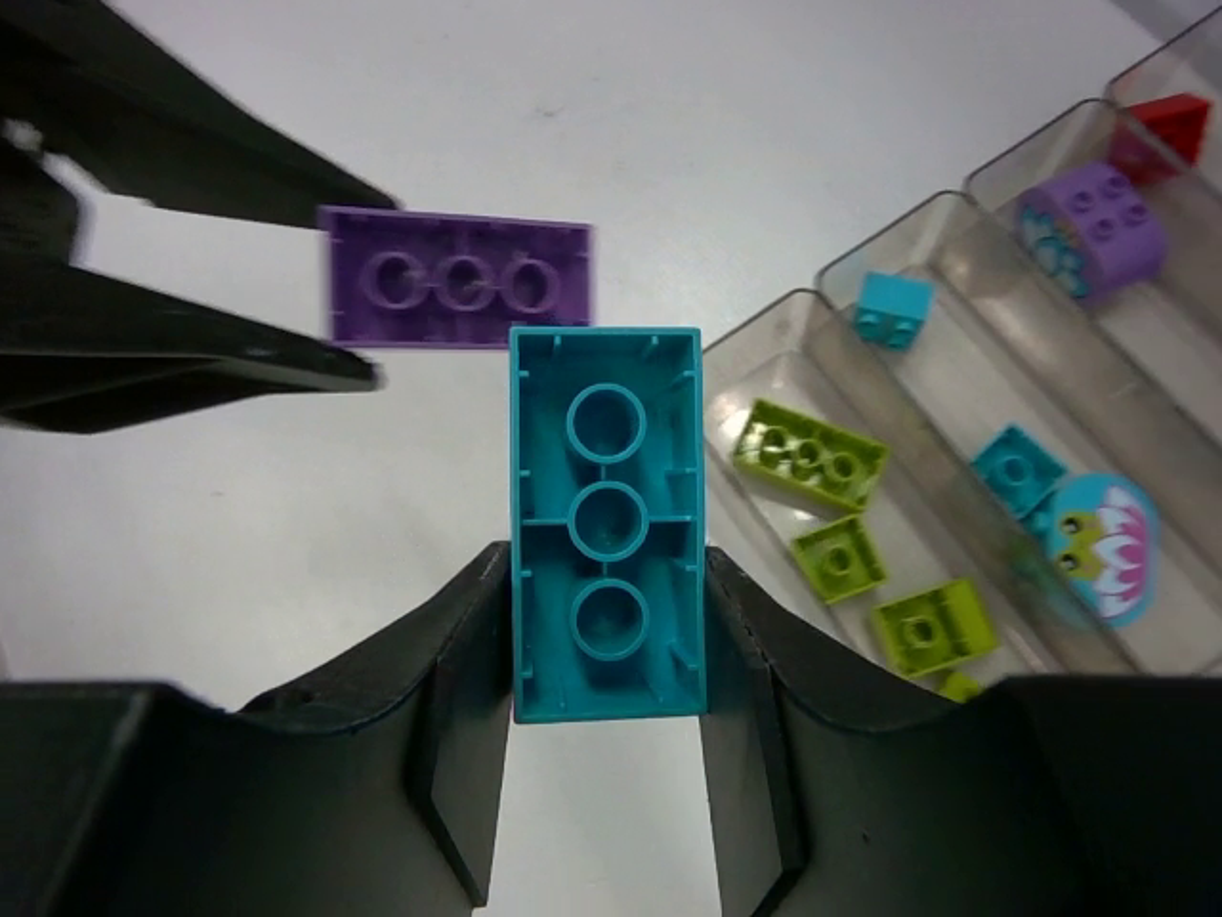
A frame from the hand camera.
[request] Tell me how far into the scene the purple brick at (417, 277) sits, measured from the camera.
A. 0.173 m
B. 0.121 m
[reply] A. 0.173 m
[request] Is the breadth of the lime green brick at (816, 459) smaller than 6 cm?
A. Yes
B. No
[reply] A. Yes
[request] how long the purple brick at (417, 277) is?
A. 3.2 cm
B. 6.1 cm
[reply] B. 6.1 cm
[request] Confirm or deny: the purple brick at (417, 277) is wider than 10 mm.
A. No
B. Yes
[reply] B. Yes
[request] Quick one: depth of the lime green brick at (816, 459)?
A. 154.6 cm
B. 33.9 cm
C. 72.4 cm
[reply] B. 33.9 cm
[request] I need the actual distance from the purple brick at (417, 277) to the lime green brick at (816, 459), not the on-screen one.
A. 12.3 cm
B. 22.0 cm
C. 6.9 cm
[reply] B. 22.0 cm
